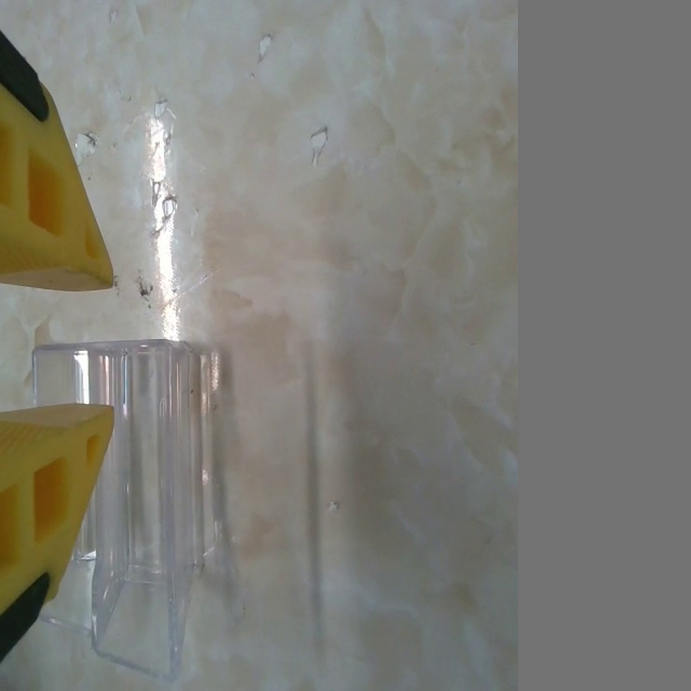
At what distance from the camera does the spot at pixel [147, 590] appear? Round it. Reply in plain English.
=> It's 19cm away.
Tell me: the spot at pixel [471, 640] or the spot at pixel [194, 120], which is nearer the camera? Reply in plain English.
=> The spot at pixel [471, 640] is nearer the lens.
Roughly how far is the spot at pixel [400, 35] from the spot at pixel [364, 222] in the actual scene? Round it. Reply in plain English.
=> Roughly 8cm.
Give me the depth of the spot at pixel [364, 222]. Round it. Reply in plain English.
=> The spot at pixel [364, 222] sits about 17cm away.
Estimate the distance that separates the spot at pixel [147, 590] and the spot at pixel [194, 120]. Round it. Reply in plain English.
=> My estimate is 22cm.
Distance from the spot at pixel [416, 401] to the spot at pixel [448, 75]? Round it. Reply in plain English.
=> Just about 13cm.
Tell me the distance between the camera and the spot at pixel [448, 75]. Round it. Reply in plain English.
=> 17cm from the camera.
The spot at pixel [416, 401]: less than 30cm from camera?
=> Yes.
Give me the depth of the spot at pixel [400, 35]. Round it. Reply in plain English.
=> That's 17cm.
